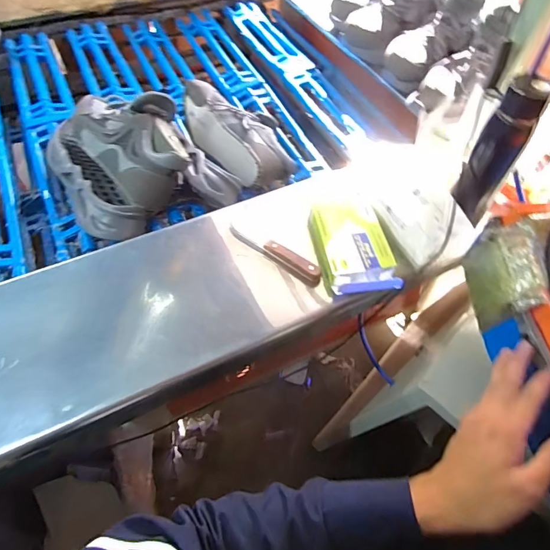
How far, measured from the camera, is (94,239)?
63.9 cm

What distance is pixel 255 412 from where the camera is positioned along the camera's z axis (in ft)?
3.961

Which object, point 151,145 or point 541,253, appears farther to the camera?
point 151,145

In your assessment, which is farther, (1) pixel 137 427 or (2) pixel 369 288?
(1) pixel 137 427

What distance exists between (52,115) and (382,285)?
731mm

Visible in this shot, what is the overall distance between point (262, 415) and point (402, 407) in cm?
68.0

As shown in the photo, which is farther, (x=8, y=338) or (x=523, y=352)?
(x=8, y=338)

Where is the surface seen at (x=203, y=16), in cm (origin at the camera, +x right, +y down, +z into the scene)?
(-19.5, -71.0, 108.5)

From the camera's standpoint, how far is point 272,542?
38.1 cm

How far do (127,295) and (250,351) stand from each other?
7.25 inches

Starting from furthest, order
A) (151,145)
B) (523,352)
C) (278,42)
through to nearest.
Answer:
(278,42)
(151,145)
(523,352)

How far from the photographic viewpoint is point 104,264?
57.5 centimetres

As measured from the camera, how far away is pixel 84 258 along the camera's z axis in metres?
0.579

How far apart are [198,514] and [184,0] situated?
1.217 m

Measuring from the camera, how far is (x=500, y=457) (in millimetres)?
346

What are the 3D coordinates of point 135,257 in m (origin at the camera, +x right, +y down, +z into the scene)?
(-0.198, -0.027, 0.582)

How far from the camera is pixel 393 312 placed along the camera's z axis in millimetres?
1326

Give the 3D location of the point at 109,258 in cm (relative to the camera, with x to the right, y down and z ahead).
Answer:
(-23.3, -2.5, 57.8)

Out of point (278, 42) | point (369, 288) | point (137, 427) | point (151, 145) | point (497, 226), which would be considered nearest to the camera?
point (497, 226)

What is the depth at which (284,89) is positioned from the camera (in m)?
0.926

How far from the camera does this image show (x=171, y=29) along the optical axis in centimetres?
109.2

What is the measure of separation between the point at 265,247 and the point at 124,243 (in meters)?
0.204

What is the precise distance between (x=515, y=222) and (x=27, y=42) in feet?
3.692
